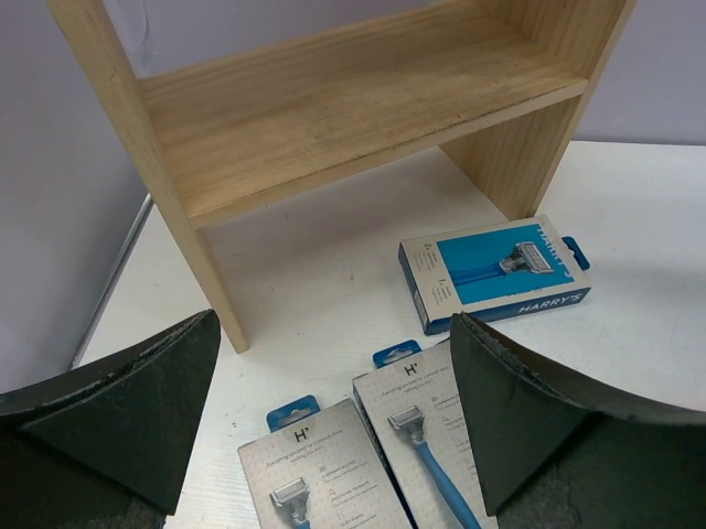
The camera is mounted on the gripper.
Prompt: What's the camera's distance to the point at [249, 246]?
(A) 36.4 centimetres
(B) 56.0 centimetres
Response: (B)

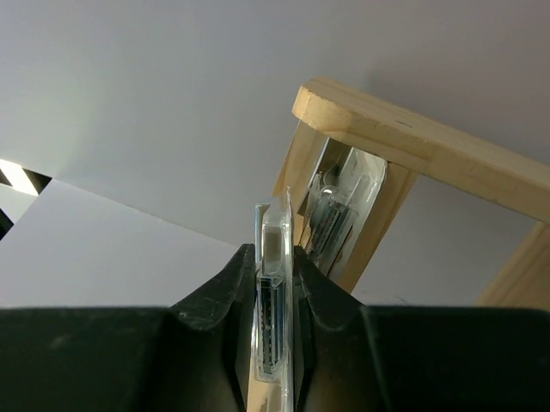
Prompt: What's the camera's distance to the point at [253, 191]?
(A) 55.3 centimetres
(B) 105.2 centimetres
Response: (A)

